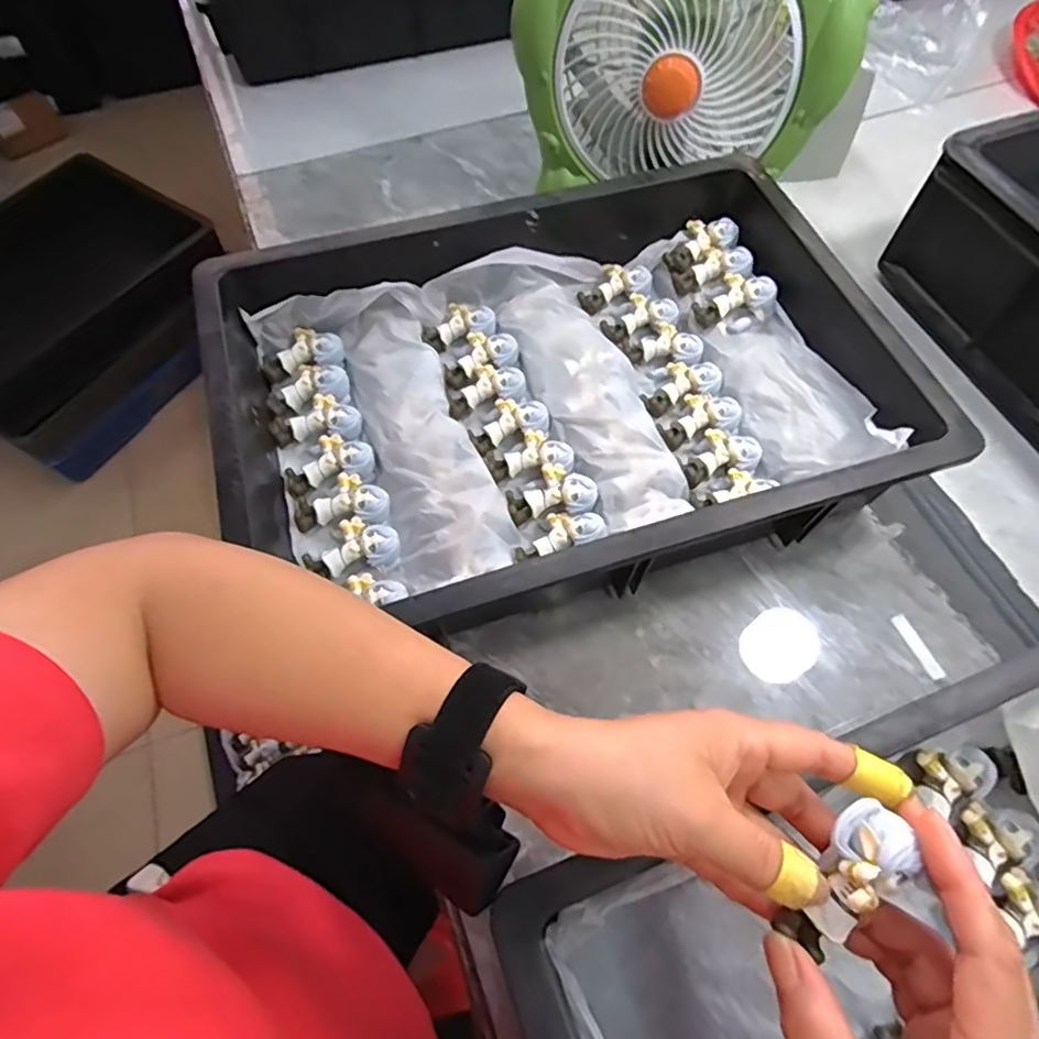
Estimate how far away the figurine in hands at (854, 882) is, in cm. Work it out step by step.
Opposite edges: (899, 816), (800, 945)
Physical size ≈ 6.0 cm
Size in pixels = √((899 - 800)² + (945 - 816)²) = 163 px
Focal length ≈ 630 px
Distance = focal length · physical size / size in pixels = 630 · 6.0 / 163 = 23.2 cm
